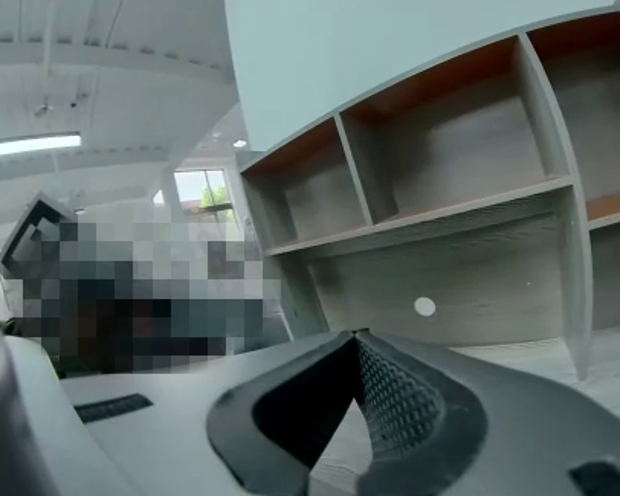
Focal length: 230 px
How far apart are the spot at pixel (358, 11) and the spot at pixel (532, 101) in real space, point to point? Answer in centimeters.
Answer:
44.4 centimeters
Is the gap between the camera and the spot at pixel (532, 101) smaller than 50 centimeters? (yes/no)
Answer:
yes
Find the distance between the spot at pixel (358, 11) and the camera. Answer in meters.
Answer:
0.365 meters
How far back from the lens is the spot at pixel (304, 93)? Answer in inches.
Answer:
20.5 inches
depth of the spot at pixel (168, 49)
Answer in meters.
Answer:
1.526 meters
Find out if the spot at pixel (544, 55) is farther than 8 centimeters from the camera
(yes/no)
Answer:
yes
